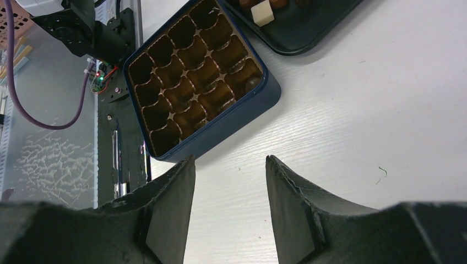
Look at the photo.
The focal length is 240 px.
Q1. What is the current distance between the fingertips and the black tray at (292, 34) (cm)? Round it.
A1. 24 centimetres

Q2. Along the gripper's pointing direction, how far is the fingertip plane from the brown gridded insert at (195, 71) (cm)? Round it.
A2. 19 centimetres

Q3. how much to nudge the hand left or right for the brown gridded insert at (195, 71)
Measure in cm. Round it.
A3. 5 centimetres left

